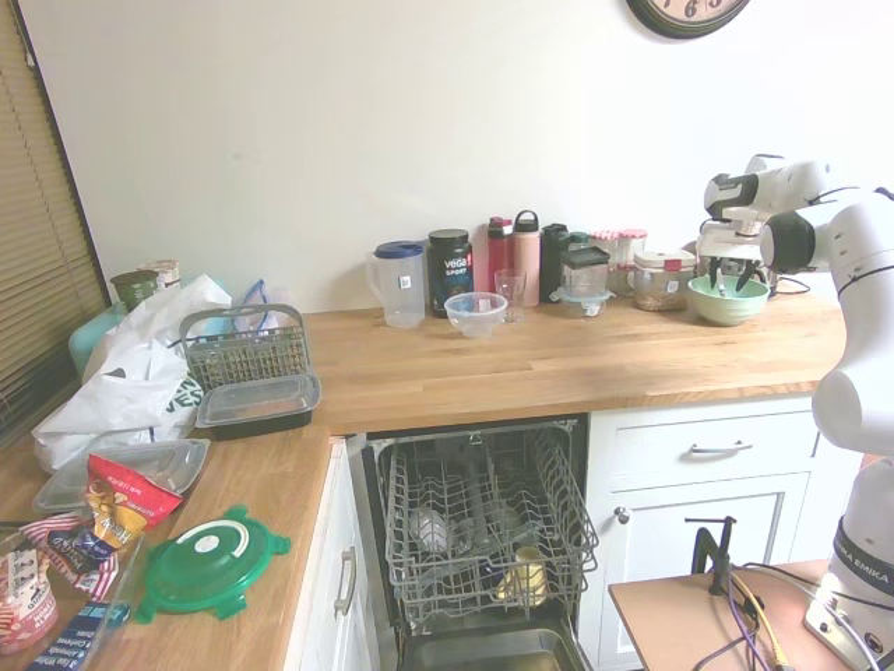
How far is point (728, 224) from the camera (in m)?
1.342
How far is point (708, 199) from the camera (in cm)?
122.5
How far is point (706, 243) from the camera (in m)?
1.369
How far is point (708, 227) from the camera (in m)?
1.355
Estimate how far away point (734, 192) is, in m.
1.121
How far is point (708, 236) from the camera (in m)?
1.359
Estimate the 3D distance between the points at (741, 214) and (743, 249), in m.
0.183
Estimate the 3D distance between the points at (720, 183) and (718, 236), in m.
0.202
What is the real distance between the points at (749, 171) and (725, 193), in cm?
16.3
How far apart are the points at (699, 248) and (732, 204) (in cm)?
26.1
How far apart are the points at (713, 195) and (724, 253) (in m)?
0.223
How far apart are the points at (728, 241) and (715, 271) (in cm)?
8.8
